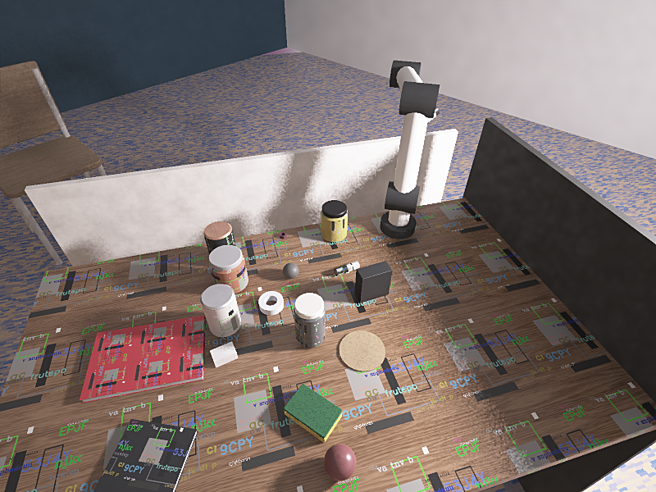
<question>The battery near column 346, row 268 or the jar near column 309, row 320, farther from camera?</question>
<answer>The battery is deeper.</answer>
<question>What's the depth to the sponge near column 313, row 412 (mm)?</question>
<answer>It's 739 mm away.</answer>
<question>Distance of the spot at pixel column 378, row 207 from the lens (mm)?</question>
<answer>Somewhere near 1434 mm.</answer>
